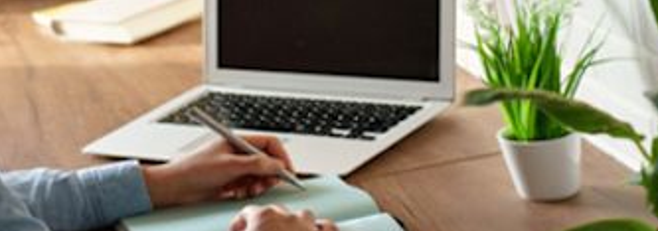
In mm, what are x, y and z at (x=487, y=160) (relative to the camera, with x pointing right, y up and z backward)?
(164, -47, -1823)

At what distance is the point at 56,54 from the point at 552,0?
0.77 metres

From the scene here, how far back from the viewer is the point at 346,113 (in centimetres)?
197

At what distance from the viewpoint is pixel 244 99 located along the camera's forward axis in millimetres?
2050

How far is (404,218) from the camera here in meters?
1.68

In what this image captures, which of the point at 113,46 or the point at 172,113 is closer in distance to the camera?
the point at 172,113

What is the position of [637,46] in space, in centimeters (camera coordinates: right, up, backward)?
(31, 7, -177)

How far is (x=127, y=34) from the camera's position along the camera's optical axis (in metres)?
2.37

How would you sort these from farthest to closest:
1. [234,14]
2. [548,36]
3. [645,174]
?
[234,14] > [548,36] > [645,174]

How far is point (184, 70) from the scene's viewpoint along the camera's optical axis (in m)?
2.23

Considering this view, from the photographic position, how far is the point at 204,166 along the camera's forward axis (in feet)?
5.71

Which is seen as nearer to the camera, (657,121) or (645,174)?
(645,174)

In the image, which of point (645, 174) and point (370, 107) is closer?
point (645, 174)

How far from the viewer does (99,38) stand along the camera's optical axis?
7.90ft

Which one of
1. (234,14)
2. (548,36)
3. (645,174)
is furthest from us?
(234,14)

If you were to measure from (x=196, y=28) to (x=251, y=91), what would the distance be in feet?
1.27

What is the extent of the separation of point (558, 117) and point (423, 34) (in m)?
0.86

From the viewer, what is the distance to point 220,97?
2066 mm

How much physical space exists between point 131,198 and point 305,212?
0.20 m

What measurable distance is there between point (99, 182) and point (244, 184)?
0.48 feet

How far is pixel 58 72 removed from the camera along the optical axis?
7.44 ft

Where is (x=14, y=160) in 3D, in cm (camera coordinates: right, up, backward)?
(-35, -5, -193)

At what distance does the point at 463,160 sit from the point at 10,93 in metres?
0.65
